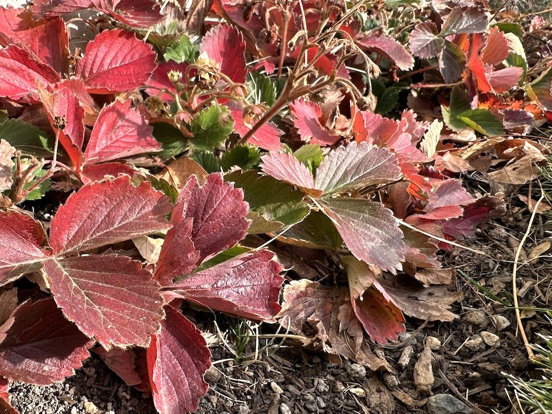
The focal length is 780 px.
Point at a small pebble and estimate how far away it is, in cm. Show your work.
Pixel: (447, 406)
Endpoints: (426, 403), (472, 411)
Apparent span = sqrt((472 - 426)^2 + (411 - 403)^2) = 47 px
Real span: about 2.1 cm
Distance = focal length * real span / apparent span = 780 * 2.1 / 47 = 34.9 cm
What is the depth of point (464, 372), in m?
0.377
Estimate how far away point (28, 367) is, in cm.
30.4
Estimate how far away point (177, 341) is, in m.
0.332
